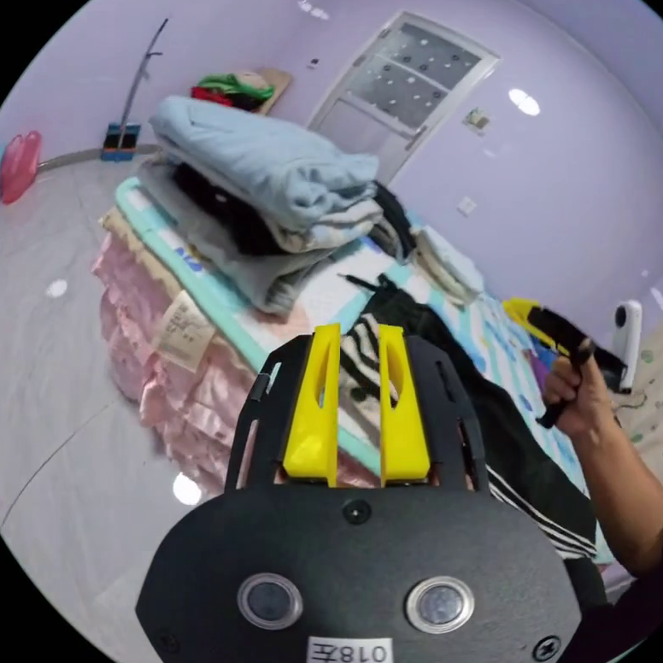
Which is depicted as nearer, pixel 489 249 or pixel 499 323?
pixel 499 323

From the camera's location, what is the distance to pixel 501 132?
58.14 inches

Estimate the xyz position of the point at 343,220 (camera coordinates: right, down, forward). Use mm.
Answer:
(24, -249, 508)

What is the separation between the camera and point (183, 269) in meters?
0.357

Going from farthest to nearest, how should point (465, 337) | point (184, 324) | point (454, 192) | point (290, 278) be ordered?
point (454, 192), point (465, 337), point (290, 278), point (184, 324)

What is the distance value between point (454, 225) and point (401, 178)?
76.2cm

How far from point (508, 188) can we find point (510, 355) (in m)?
1.839

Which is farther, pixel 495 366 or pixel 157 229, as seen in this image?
pixel 495 366

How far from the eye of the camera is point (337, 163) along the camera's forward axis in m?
0.436

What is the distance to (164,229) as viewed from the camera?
1.254 ft

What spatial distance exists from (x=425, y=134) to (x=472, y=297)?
2.064m

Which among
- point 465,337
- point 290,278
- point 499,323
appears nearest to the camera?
point 290,278

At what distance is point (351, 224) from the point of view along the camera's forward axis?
1.854 ft

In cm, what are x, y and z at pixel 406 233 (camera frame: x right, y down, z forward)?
(31.8, -42.7, 95.6)

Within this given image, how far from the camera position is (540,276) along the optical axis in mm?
1929

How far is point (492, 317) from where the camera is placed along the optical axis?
146.3 cm

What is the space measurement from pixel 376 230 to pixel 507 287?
2.171 meters

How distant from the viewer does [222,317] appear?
1.169ft

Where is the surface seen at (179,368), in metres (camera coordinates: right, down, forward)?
(-0.241, 0.059, 0.341)

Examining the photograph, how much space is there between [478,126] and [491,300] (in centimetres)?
182.2

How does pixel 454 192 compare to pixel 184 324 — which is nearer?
pixel 184 324

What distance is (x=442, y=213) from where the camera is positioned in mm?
2151

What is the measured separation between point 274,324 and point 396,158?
2609 mm
